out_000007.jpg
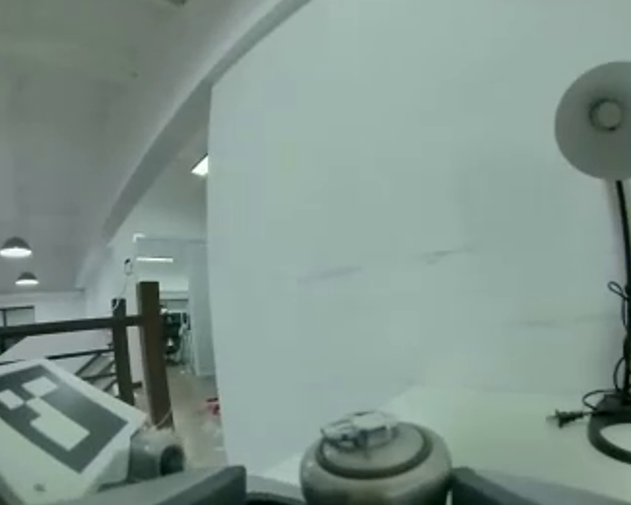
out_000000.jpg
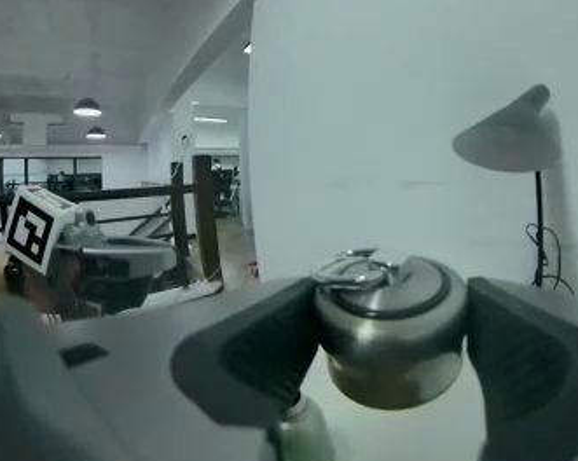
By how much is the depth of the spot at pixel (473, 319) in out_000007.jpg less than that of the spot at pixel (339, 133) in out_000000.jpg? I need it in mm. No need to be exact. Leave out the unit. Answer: 324
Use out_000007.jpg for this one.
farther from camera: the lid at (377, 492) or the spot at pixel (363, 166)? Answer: spot at pixel (363, 166)
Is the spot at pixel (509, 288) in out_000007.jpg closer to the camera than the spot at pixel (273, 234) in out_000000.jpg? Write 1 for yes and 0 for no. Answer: 1
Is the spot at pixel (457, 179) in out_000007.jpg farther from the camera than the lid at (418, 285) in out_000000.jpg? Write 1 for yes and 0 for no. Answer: 1
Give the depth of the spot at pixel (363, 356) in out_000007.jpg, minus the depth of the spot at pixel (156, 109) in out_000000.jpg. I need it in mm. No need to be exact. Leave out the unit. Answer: -3627
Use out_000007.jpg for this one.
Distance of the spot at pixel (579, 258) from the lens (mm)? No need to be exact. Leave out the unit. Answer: 411
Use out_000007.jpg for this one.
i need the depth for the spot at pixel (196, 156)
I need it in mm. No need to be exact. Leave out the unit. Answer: 4011
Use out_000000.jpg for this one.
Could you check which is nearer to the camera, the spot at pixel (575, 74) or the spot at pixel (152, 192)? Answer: spot at pixel (575, 74)
